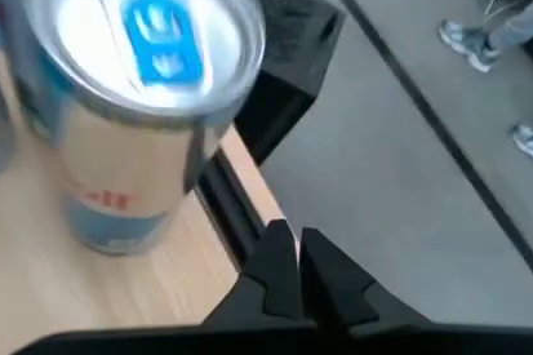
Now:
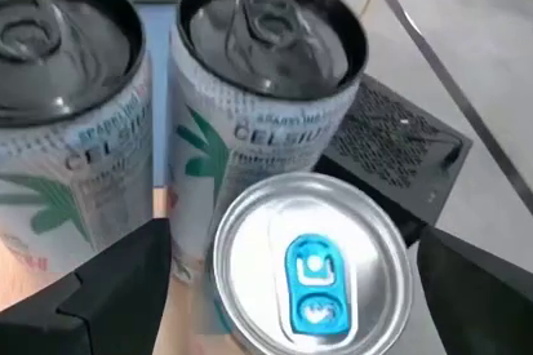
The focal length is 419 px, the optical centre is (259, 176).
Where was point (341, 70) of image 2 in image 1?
out of view
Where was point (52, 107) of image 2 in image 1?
out of view
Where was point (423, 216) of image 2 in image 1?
[307, 88]
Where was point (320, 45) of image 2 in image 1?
out of view
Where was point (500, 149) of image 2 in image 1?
[373, 28]
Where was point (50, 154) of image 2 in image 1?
out of view
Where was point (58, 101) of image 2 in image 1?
out of view
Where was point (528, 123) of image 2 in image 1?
[396, 1]
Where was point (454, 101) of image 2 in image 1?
out of view
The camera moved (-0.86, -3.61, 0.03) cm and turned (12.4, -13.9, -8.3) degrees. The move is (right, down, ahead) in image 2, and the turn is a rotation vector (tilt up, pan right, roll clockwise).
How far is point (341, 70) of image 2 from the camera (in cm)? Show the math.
Match in image 1: out of view, so can't triangulate
Depth by eye ≈ 11.2 cm
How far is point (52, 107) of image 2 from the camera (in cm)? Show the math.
Match in image 1: out of view, so can't triangulate
Depth by eye ≈ 8.8 cm
